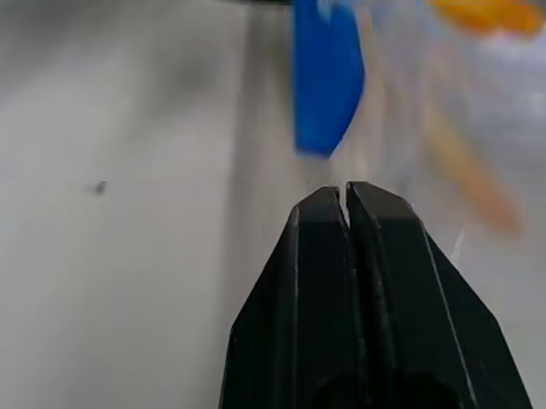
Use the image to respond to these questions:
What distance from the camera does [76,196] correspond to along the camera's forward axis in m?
0.178

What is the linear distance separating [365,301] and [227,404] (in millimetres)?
19

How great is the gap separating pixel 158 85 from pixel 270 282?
0.154 m

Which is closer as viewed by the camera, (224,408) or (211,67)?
(224,408)

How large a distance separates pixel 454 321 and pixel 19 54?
21.4 centimetres

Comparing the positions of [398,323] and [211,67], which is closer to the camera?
[398,323]

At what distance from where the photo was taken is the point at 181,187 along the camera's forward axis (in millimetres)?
178

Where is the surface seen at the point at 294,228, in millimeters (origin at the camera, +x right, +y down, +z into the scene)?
(3, 3, 74)

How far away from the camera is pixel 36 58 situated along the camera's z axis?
0.219 m

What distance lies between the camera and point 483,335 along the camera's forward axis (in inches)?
2.41

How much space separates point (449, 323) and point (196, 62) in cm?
17.6

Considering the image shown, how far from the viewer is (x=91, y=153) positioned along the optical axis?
0.619ft

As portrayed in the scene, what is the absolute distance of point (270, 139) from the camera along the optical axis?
18.8 centimetres

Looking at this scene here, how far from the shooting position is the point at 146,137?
0.191 m

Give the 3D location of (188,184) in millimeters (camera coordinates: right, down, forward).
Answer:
(-27, -7, 178)

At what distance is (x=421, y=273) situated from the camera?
66mm

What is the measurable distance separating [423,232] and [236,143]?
0.402 feet

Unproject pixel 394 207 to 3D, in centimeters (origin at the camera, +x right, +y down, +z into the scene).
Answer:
(1.8, 0.0, 7.8)

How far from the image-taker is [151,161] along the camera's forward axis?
7.30 inches
